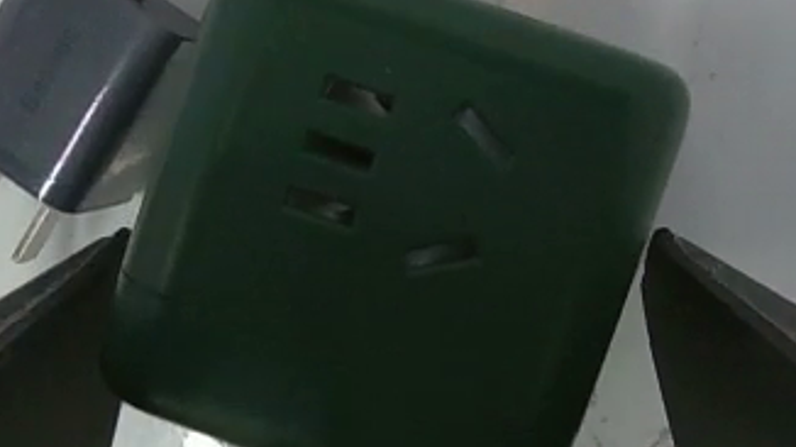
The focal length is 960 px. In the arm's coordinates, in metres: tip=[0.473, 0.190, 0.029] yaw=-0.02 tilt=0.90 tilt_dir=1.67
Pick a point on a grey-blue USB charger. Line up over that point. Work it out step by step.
Grey-blue USB charger: at (52, 81)
Where the gripper would land: (388, 262)
Gap right in the image ≈ -0.049 m
Gap up in the image ≈ 0.028 m
Image right, in the arm's axes = (cos(yaw), sin(yaw)) = (cos(-0.02), sin(-0.02)) = (1.000, -0.020)
Image up, in the arm's axes = (-sin(yaw), cos(yaw)) = (0.020, 1.000)
Move = gap right × image right + gap up × image up = -0.049 × (1.000, -0.020) + 0.028 × (0.020, 1.000) = (-0.048, 0.029) m
New position = tip + move = (0.473, 0.190) + (-0.048, 0.029) = (0.425, 0.219) m
Distance to move = √((-0.048)² + 0.029²) = 0.056 m
Lined up before moving (within 0.02 m)? 0.056 ≥ 0.02, so no
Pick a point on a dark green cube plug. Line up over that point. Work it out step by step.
Dark green cube plug: at (394, 228)
Where the gripper would land: (388, 262)
Gap right in the image ≈ 0.008 m
Gap up in the image ≈ 0.009 m
Image right, in the arm's axes = (cos(yaw), sin(yaw)) = (cos(-0.02), sin(-0.02)) = (1.000, -0.020)
Image up, in the arm's axes = (-sin(yaw), cos(yaw)) = (0.020, 1.000)
Move = gap right × image right + gap up × image up = 0.008 × (1.000, -0.020) + 0.009 × (0.020, 1.000) = (0.008, 0.009) m
New position = tip + move = (0.473, 0.190) + (0.008, 0.009) = (0.481, 0.199) m
Distance to move = √(0.008² + 0.009²) = 0.012 m
Lined up before moving (within 0.02 m)? 0.012 < 0.02, so yes
